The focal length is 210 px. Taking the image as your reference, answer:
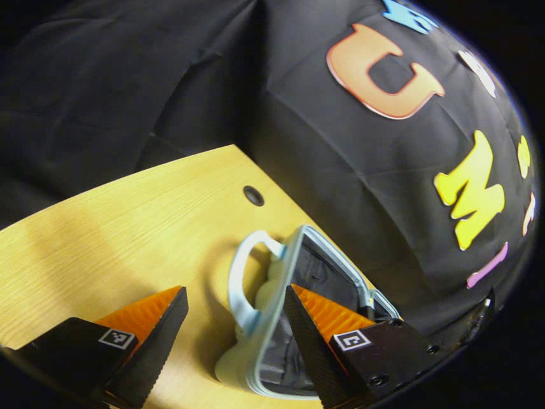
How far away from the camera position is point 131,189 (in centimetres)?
20.2

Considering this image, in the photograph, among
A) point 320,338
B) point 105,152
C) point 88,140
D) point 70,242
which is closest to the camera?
point 320,338

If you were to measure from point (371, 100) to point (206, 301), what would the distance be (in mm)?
550

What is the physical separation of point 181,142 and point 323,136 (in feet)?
1.338

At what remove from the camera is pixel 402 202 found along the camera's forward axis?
463 mm

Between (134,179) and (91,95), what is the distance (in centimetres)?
33.9

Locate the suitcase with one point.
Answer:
(235, 368)

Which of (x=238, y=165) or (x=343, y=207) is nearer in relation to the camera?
(x=238, y=165)

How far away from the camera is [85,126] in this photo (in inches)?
11.93

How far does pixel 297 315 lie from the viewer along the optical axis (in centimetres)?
10.9

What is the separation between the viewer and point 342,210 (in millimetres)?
521

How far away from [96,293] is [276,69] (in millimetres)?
566

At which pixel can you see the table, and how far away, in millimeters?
(91, 229), 136 millimeters

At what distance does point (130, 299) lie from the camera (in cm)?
12.5

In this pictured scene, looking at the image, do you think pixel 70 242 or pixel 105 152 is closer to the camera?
pixel 70 242

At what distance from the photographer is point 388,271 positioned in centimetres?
55.3

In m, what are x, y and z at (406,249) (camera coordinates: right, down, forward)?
(0.408, 0.148, 0.504)

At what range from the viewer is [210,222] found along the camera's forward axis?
0.876ft

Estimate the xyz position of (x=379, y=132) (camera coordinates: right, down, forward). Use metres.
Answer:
(0.268, -0.195, 0.419)
